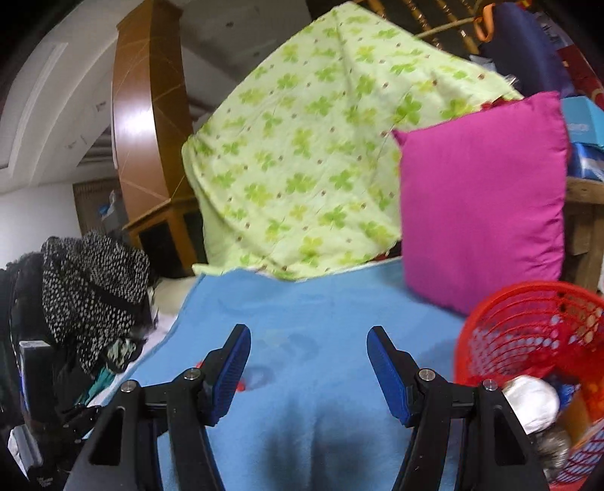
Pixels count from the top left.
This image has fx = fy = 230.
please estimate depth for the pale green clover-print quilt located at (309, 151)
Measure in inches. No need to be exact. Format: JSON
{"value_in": 37}
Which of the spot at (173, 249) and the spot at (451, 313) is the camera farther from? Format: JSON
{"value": "spot at (173, 249)"}
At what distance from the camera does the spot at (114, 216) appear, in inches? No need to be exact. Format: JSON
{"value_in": 125}
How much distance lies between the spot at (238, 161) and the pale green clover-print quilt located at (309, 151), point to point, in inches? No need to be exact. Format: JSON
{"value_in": 14}
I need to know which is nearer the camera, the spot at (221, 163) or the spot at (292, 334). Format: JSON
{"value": "spot at (292, 334)"}
